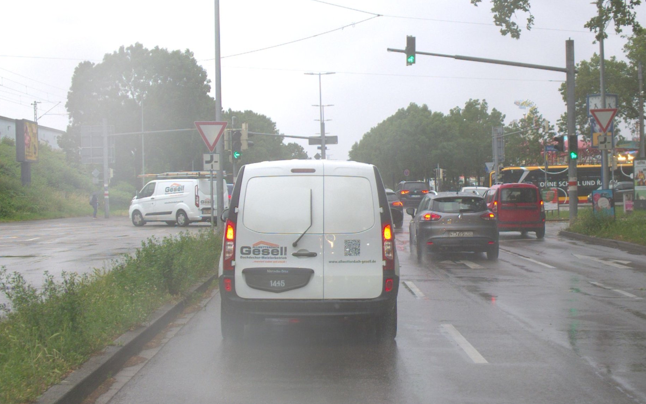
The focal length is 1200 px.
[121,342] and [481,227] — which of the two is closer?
[121,342]

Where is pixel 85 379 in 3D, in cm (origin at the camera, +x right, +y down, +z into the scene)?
(-169, 125, 858)

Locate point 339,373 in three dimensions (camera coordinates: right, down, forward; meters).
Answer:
(0.15, 1.54, 10.94)

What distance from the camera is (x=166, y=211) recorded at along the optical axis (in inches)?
1956

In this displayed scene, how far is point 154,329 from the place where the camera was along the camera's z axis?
37.9 feet

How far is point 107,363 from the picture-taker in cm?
963

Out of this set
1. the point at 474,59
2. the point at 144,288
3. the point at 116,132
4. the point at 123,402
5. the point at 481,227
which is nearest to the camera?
the point at 123,402

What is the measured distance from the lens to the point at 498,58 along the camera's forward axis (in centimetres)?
3828

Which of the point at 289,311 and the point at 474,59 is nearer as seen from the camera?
the point at 289,311

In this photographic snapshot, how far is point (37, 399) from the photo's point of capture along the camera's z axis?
7509mm

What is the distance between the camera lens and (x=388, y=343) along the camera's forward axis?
11.3 m

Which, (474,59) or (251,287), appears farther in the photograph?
(474,59)

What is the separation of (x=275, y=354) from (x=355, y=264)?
1.09 metres

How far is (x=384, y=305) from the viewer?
11.1 metres

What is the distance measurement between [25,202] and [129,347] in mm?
65353

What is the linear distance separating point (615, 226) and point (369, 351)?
2333 centimetres

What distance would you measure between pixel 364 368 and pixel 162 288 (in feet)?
10.4

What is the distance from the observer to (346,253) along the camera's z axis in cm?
1108

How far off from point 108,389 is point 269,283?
2.40 m

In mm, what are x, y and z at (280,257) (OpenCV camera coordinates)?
(-386, 501, 11030)

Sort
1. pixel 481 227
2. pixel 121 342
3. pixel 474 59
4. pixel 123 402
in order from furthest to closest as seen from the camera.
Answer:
pixel 474 59
pixel 481 227
pixel 121 342
pixel 123 402

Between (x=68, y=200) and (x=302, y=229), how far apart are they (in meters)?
68.7

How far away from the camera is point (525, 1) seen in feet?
99.5
